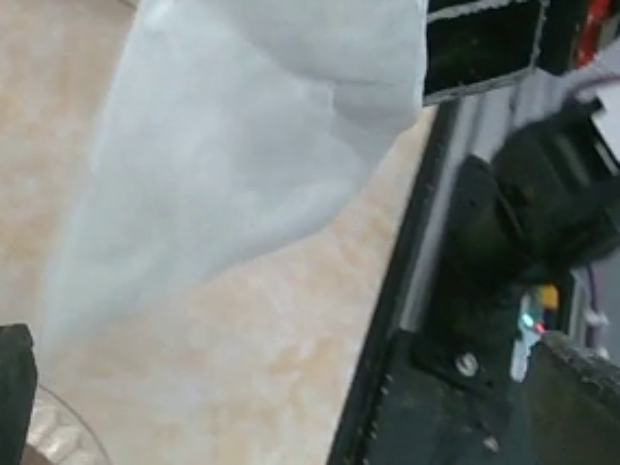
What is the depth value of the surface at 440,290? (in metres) 0.582
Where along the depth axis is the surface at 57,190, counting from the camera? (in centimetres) 50.7
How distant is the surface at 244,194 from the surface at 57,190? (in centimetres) 35.4
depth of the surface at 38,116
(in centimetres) 52.8
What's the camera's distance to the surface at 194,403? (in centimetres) 47.5
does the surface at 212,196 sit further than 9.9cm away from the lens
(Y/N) Y.
